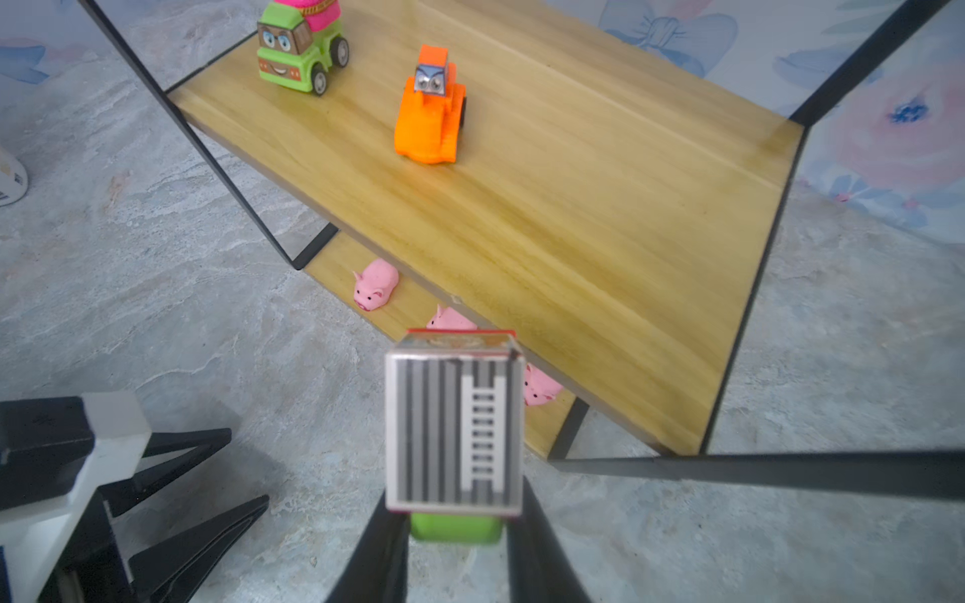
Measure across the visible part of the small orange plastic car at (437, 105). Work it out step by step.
Physical span: about 2.9 cm
Opposite edges: (402, 99), (464, 111)
Span in pixels = sqrt((464 - 402)^2 + (111 - 99)^2) = 63 px
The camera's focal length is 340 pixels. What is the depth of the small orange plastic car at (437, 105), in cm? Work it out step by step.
Depth = focal length * physical span / span in pixels = 340 * 2.9 / 63 = 15.7 cm
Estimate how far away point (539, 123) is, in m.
0.18
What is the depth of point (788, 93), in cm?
37.4
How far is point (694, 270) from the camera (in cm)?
15.1
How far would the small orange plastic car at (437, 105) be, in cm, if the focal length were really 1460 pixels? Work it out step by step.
Depth = focal length * physical span / span in pixels = 1460 * 2.9 / 63 = 67.2 cm
